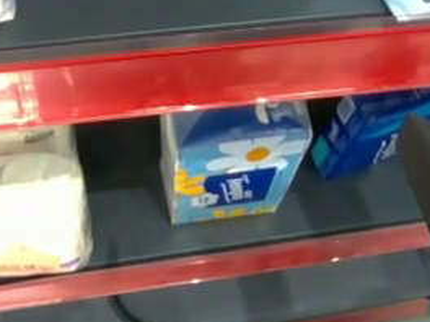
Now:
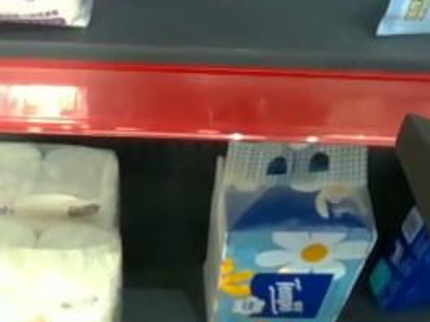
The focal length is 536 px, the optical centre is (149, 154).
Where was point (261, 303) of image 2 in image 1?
[215, 196]
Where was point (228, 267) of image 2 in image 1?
[182, 175]
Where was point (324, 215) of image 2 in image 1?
[265, 121]
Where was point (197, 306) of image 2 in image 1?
[159, 201]
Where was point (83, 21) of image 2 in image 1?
[10, 14]
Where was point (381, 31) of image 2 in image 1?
out of view
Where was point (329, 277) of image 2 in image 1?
[273, 169]
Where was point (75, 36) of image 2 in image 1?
[6, 36]
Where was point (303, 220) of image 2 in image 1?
[245, 128]
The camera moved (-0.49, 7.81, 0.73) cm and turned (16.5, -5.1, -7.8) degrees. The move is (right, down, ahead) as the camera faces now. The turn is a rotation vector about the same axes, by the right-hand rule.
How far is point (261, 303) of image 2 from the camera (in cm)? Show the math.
Same point in image 1: (215, 196)
Lens distortion: small
Corrected for the turn = (215, 196) rotated by (-16.5, 5.1, 7.8) degrees = (253, 374)
Disparity in y = 374 − 303 = 71 px
Pixels from centre = 374 − 154 = 220 px
Depth = (focal length × move down − pixels from centre × move ahead) ÷ disparity = (536 × 7.81 − 220 × 0.73) ÷ 71 = (4186.16 − 160.6) ÷ 71 = 4025.56 ÷ 71 = 56.7 cm
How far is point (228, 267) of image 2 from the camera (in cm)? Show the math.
Same point in image 1: (182, 175)
Lens distortion: small
Corrected for the turn = (182, 175) rotated by (-16.5, 5.1, 7.8) degrees = (219, 345)
Disparity in y = 345 − 267 = 78 px
Pixels from centre = 345 − 154 = 191 px
Depth = (focal length × move down − pixels from centre × move ahead) ÷ disparity = (536 × 7.81 − 191 × 0.73) ÷ 78 = (4186.16 − 139.43) ÷ 78 = 4046.73 ÷ 78 = 51.9 cm
